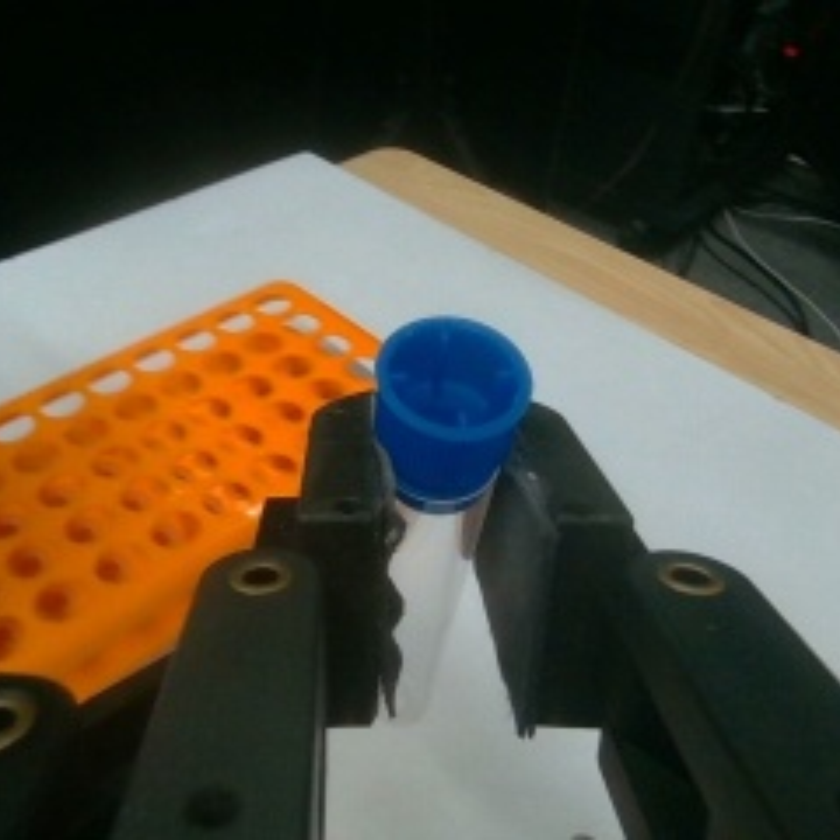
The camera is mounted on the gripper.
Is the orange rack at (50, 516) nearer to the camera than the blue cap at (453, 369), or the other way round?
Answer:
the blue cap
